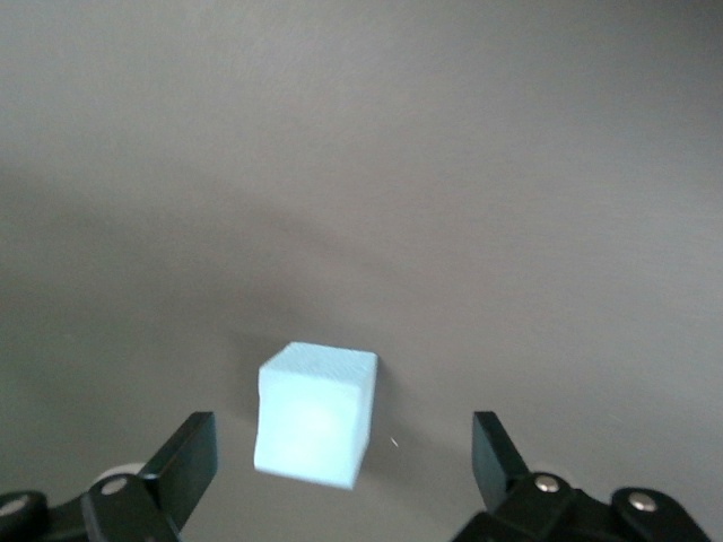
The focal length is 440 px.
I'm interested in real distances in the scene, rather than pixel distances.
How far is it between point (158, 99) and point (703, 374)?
1.297ft

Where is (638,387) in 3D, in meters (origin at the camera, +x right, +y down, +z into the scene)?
(0.173, 0.073, 0.274)

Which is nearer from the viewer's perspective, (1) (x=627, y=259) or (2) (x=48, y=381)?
(1) (x=627, y=259)

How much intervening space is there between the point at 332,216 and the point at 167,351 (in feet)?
0.523

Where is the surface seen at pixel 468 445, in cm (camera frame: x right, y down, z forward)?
(7.0, 11.7, 29.5)

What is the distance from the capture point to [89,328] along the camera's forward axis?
328 millimetres

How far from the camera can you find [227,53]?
0.938ft

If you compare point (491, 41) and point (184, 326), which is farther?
point (184, 326)

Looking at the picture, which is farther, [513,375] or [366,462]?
[366,462]

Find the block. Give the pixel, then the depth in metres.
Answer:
[315, 413], 0.245 metres

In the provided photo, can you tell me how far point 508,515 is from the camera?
9.3 cm

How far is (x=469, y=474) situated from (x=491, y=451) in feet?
0.654

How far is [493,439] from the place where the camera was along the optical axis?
0.416ft

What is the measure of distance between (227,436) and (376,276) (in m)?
0.165

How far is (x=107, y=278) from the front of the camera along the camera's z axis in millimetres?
320

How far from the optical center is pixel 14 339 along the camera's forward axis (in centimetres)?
33.9

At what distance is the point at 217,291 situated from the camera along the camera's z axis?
0.308 meters

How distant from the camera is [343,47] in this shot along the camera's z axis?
274 millimetres
